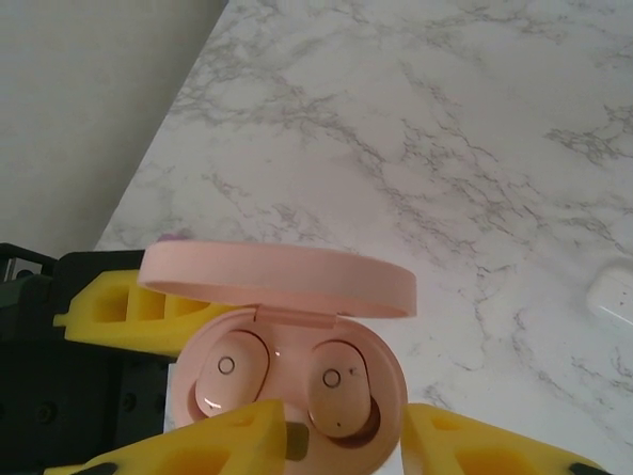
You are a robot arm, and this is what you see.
### Determine whether the small white case near column 632, row 300 or the pink charging case near column 289, row 282 is closer to the gripper's fingertip.
[a] the pink charging case
[b] the small white case
a

